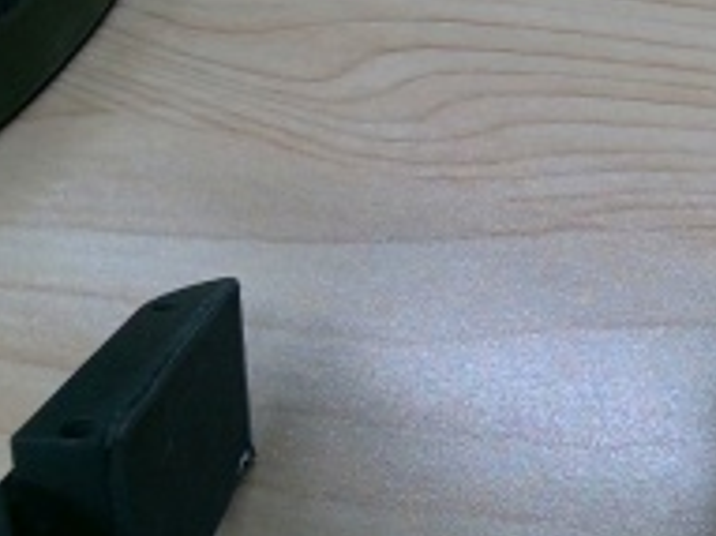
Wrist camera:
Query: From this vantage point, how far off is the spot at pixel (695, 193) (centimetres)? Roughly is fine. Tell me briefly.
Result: I'd estimate 12 centimetres.
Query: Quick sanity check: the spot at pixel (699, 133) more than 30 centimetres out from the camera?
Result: nope
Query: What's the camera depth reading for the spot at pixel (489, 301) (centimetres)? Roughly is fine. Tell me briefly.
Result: Its depth is about 12 centimetres.
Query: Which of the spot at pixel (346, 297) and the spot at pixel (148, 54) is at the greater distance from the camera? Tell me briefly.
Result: The spot at pixel (148, 54) sits farther back.
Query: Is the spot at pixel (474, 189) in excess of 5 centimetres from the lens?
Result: yep
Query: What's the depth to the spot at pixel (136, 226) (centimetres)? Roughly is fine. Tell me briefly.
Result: Looks like 13 centimetres.
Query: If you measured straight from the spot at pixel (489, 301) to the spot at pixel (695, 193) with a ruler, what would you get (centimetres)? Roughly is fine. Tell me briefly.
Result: Close to 4 centimetres.
